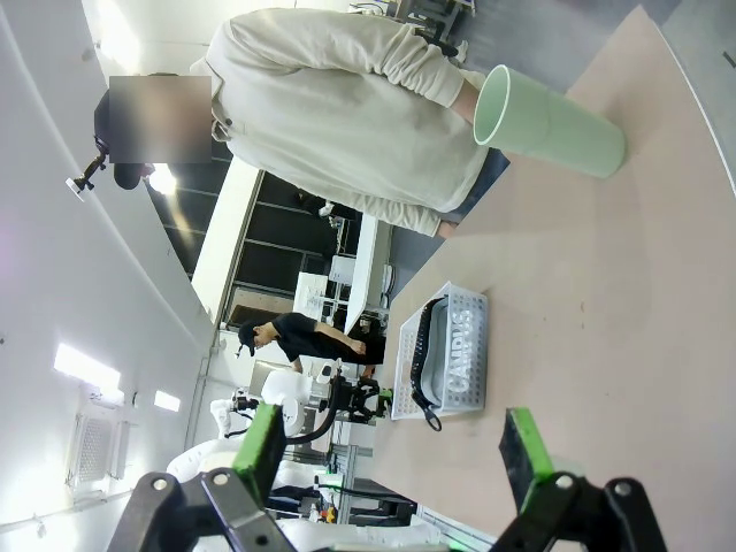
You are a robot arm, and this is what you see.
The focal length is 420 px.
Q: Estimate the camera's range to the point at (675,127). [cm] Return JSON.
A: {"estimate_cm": 27.0}
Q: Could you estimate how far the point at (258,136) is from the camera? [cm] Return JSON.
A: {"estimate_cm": 81.0}
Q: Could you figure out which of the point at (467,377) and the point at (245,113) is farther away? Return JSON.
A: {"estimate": "point at (245,113)"}
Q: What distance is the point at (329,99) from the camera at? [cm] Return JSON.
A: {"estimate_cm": 73.0}
